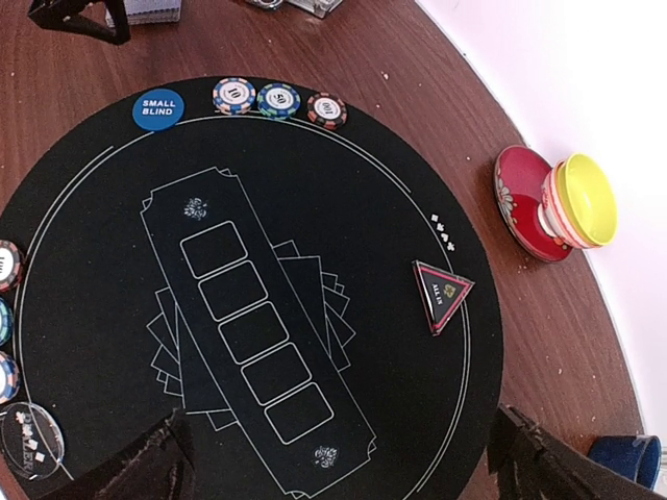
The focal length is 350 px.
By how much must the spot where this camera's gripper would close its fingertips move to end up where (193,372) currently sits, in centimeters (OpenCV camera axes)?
(-10.7, 3.6, 13.7)

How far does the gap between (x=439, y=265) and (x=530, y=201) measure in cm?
18.2

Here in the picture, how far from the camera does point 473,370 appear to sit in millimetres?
307

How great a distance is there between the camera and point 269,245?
0.278 metres

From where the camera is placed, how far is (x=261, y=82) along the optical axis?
32.0 centimetres

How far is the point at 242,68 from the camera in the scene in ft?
1.060

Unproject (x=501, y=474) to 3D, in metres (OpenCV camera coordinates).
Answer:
(0.048, 0.067, 0.081)

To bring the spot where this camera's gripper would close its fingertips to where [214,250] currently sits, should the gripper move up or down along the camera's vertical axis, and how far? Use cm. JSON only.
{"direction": "up", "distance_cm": 5.2}

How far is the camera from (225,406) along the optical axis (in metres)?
0.229

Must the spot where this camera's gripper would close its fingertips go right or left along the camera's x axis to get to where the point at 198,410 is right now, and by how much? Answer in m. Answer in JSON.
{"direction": "left", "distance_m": 0.103}

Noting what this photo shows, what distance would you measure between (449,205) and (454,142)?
92mm

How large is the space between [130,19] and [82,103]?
0.394ft

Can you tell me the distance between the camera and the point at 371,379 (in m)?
0.272

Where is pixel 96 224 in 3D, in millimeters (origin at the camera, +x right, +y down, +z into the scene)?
(-191, -18, 233)

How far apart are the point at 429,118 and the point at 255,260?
26.4 centimetres

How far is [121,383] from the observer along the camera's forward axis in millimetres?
208

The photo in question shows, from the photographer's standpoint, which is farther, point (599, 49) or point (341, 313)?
point (599, 49)

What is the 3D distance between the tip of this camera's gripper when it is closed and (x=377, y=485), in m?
0.211

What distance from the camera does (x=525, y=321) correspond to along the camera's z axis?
13.75 inches

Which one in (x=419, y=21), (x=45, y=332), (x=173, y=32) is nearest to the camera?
(x=45, y=332)

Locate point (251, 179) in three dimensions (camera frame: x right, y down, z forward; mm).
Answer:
(-74, -57, 289)

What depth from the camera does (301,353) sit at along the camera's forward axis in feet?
0.855

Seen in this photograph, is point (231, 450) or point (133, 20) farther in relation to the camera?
point (133, 20)

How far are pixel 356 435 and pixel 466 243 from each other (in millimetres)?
214

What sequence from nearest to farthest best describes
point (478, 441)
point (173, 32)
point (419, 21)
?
1. point (478, 441)
2. point (173, 32)
3. point (419, 21)

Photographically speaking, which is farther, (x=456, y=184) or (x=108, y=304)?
(x=456, y=184)

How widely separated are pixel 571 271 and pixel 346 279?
327 millimetres
